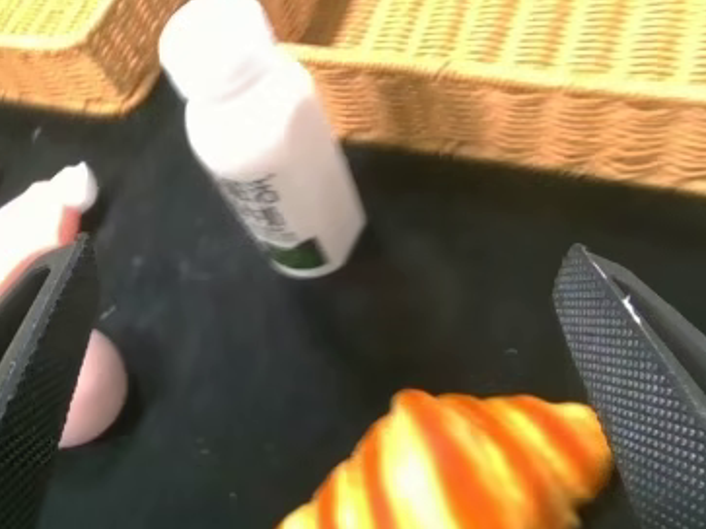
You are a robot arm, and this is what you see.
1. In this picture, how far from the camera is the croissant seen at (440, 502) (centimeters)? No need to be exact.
About 23 cm.
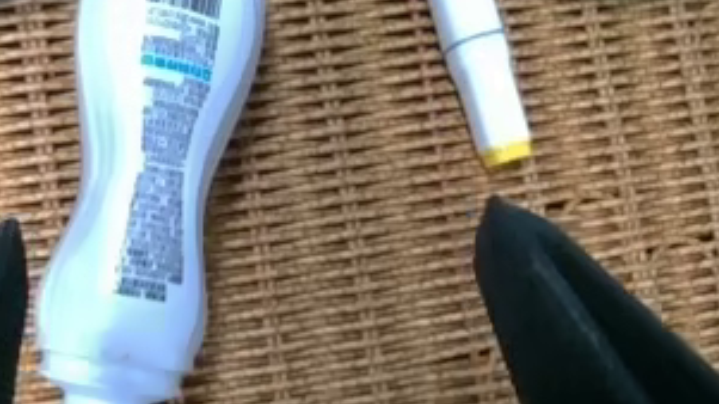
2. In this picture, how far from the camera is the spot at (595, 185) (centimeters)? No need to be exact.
About 26 cm.
